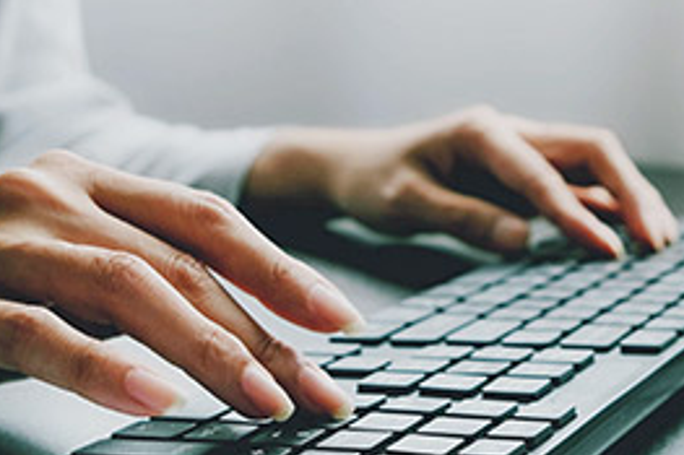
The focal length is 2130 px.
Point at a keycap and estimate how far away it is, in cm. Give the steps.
Location: (146, 453)
Edges: (74, 453), (214, 451)
Size in pixels = sqrt((214 - 74)^2 + (453 - 451)^2) = 140 px
Actual size ≈ 4.2 cm
Depth = focal length * actual size / size in pixels = 2130 * 4.2 / 140 = 63.9 cm
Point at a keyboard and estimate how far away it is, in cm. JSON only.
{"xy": [461, 396], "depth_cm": 67.3}
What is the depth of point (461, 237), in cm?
100.8
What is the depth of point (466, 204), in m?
1.00
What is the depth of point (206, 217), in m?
0.72
